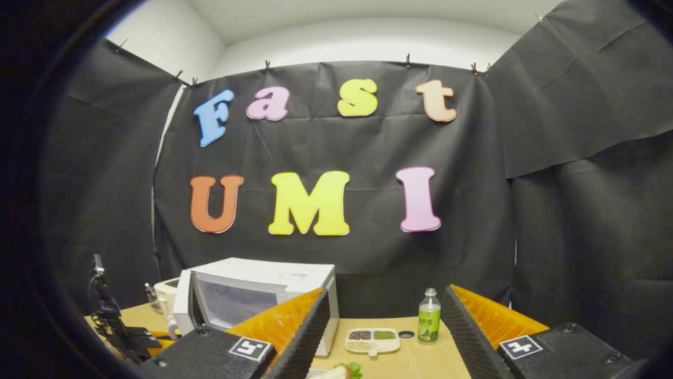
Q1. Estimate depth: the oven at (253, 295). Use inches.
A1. 28.9 in.

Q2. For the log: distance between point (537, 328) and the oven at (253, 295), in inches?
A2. 34.4 in.

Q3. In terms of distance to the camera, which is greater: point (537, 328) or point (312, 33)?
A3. Point (312, 33).

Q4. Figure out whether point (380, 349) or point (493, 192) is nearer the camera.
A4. Point (380, 349).

